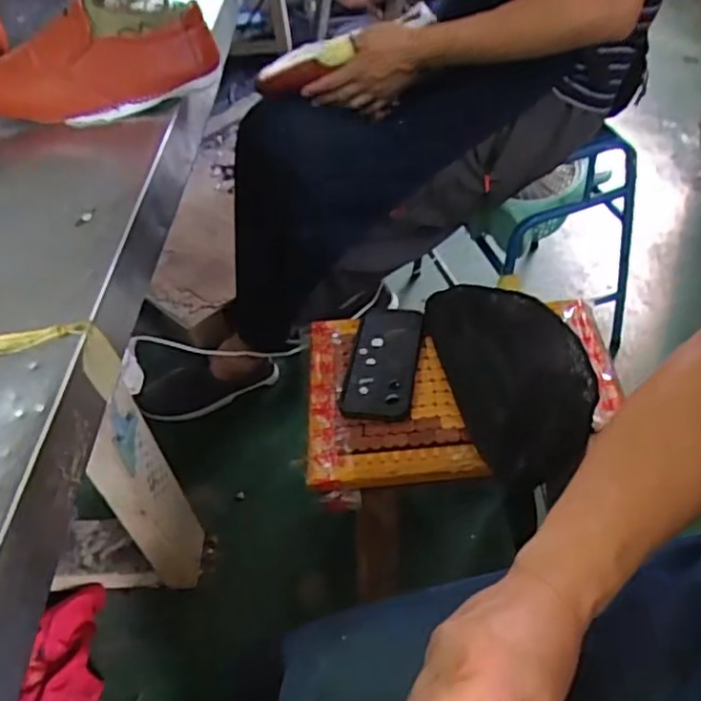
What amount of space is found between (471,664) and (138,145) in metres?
0.716

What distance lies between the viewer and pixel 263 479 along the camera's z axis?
4.120 feet

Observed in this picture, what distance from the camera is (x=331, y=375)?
2.619ft

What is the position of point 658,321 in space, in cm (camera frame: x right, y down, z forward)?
(69.9, -6.5, 148.1)

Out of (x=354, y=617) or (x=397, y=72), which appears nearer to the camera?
(x=354, y=617)

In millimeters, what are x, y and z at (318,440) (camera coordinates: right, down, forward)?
(-35, 98, 728)

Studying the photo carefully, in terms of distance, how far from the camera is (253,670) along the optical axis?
1.038 meters

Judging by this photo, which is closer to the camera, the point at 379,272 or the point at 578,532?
the point at 578,532

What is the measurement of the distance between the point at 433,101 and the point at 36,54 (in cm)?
51.0

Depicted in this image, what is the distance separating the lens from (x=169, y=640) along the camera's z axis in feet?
3.475

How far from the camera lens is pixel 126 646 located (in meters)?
1.049

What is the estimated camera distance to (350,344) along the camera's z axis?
82.0 centimetres

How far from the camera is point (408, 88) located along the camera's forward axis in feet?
3.351

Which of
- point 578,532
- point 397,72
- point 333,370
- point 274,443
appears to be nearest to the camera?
point 578,532

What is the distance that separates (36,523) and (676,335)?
142.5 cm

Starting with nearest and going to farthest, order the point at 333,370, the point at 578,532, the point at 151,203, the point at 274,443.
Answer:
the point at 578,532 → the point at 151,203 → the point at 333,370 → the point at 274,443

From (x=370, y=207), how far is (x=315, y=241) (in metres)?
0.111

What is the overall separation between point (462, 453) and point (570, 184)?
74.0cm

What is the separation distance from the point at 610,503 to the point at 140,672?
2.932ft

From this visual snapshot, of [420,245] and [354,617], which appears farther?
[420,245]

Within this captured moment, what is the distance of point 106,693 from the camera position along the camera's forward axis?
1.007 metres

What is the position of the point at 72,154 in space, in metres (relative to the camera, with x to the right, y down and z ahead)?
(-0.328, -0.231, 0.809)

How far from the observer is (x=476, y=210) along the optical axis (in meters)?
1.051
